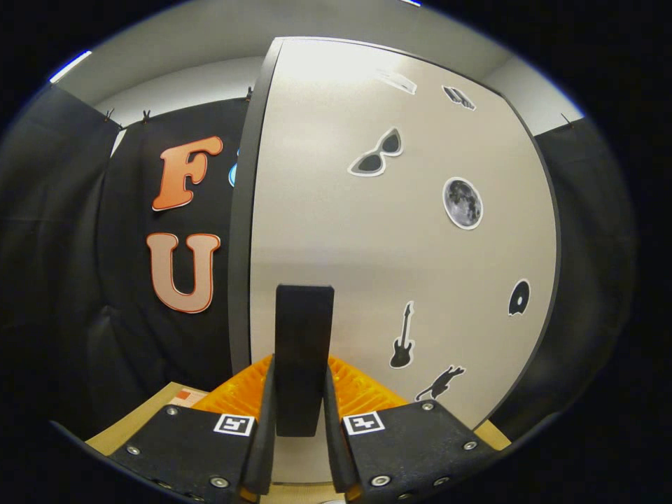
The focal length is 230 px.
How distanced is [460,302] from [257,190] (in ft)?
0.597

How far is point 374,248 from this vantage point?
153 mm

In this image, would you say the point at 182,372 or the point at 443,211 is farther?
the point at 182,372

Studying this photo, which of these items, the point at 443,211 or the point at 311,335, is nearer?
the point at 311,335

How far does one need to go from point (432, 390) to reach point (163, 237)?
0.837 metres

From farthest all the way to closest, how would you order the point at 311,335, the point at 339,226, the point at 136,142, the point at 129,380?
the point at 136,142, the point at 129,380, the point at 339,226, the point at 311,335

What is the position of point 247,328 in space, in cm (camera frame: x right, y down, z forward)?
(-5.9, 6.0, 14.0)

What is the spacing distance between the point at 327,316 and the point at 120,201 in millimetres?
995

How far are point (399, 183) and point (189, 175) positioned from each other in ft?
2.572

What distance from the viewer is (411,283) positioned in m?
0.157

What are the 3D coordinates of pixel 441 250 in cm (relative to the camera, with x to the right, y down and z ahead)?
(8.0, -0.2, 16.1)

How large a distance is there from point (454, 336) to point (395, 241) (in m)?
0.107

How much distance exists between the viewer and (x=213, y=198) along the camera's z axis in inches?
25.64

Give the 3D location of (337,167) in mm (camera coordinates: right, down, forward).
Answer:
(3, -67, 151)

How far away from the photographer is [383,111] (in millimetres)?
157

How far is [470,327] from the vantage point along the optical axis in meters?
0.167

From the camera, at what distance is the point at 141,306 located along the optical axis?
58.9cm

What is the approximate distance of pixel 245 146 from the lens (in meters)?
0.143

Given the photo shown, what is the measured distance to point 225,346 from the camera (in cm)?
61.2

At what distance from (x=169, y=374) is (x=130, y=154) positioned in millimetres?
1109

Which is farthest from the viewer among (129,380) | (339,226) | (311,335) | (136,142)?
(136,142)

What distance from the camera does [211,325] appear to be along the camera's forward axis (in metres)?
0.612

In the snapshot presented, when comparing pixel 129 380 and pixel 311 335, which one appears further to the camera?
pixel 129 380
